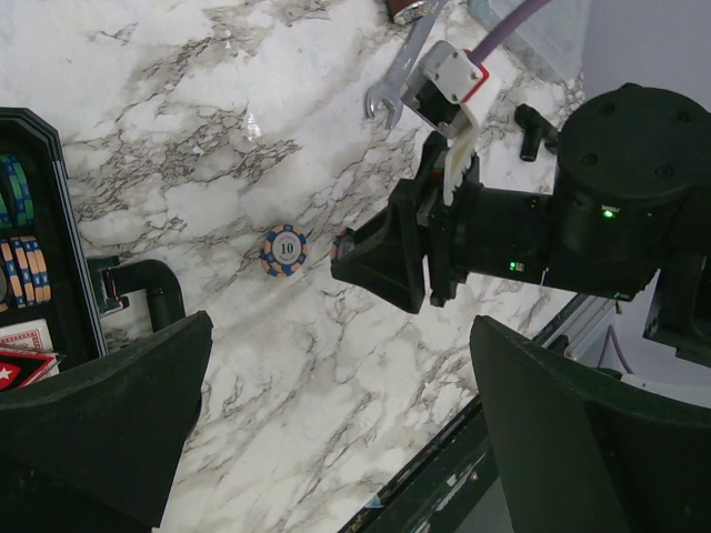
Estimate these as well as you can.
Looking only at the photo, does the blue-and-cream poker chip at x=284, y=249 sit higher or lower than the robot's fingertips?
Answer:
higher
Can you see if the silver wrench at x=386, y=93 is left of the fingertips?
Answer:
no
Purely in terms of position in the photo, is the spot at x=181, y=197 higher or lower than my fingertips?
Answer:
higher
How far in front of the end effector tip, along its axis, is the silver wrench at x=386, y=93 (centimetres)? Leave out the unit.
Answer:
33.5
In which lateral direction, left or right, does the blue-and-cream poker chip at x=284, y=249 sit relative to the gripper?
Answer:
left
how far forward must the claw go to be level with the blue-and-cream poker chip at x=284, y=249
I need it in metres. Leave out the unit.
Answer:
0.173
